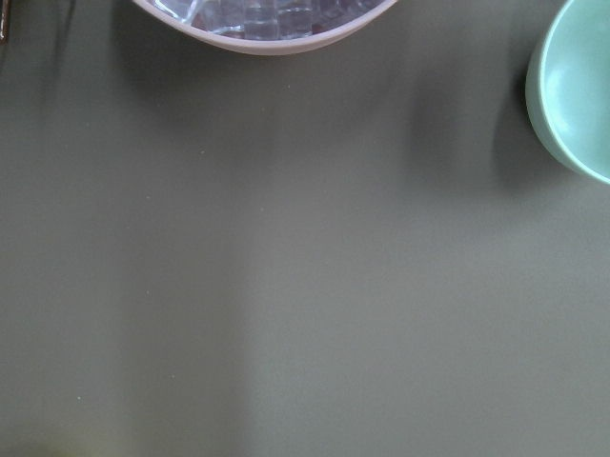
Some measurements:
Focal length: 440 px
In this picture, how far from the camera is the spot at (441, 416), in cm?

33.2cm.

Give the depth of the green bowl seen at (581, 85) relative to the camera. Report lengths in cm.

30.5cm.

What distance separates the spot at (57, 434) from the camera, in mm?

327mm.

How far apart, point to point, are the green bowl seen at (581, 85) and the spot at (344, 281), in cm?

21.5cm.

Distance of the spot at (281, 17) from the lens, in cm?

28.9cm.

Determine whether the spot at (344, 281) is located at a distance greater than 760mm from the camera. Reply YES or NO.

NO.

